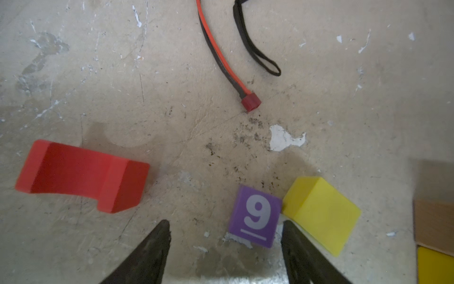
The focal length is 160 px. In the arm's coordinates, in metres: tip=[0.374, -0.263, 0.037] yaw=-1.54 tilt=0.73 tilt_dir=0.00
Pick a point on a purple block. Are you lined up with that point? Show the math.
Purple block: at (254, 217)
Going straight down, the gripper lands at: (223, 223)
Gap right in the image: about 0.019 m
Gap up in the image: about 0.005 m
Image right, in the arm's axes = (cos(yaw), sin(yaw)) = (cos(-1.54), sin(-1.54)) = (0.031, -1.000)
Image up, in the arm's axes = (-sin(yaw), cos(yaw)) = (1.000, 0.031)
Move = gap right * image right + gap up * image up = 0.019 * (0.031, -1.000) + 0.005 * (1.000, 0.031) = (0.006, -0.019) m
Target = tip + move = (0.374, -0.263) + (0.006, -0.019) = (0.380, -0.282) m
Length of the move = sqrt(0.006^2 + (-0.019)^2) = 0.01992 m
Lined up (within 0.02 m)? 0.01992 < 0.02, so yes
